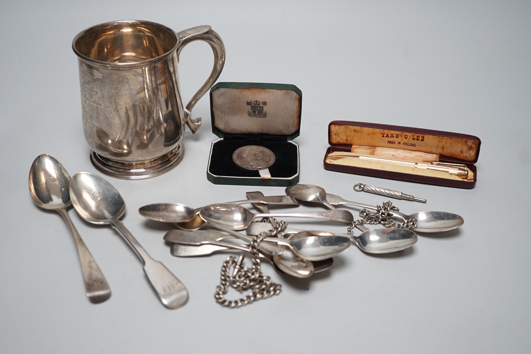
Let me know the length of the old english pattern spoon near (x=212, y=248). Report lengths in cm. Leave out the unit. 13.0
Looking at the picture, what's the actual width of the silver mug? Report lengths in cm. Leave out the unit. 14.1
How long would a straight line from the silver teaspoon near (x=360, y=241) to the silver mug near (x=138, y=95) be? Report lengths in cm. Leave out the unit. 22.3
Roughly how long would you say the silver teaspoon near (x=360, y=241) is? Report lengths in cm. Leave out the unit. 13.7
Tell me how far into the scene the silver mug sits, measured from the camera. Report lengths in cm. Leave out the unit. 58.7
